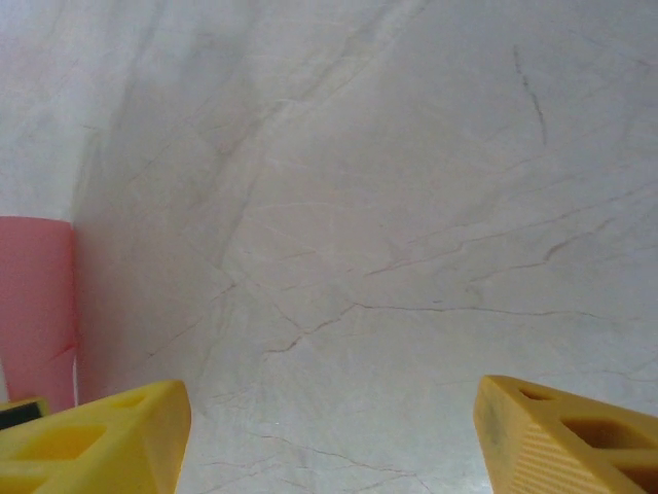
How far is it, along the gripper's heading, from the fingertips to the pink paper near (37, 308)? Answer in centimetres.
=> about 18.4 cm
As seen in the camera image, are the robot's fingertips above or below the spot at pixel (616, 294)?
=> below
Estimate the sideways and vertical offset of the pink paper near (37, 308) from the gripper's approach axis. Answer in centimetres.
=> left by 22.1 cm, then down by 10.3 cm
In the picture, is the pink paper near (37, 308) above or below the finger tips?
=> above
